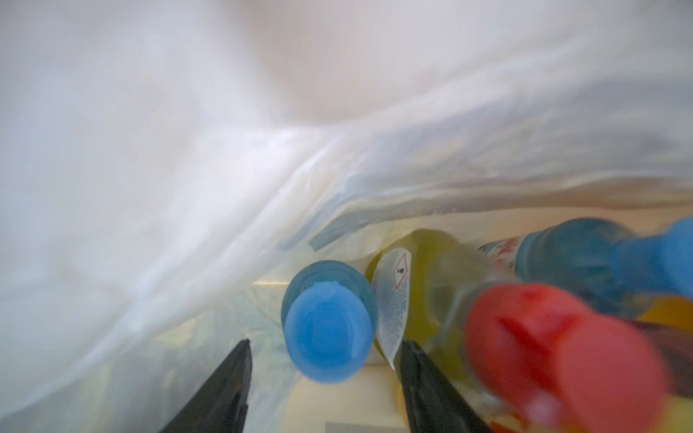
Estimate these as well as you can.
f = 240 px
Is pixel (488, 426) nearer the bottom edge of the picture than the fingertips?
Yes.

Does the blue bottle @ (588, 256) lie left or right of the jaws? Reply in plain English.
To reach the blue bottle @ (588, 256), the hand has to go right.

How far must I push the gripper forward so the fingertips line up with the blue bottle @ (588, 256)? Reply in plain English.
Along where the gripper points, the separation between its tips and the blue bottle @ (588, 256) is 3 cm.

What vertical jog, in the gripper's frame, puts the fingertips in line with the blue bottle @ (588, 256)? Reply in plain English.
For the arm to point straight at the blue bottle @ (588, 256), its up/down shift in the gripper frame is 2 cm up.

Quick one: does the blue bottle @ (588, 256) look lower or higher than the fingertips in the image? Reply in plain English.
In the image, the blue bottle @ (588, 256) appears higher than the fingertips.

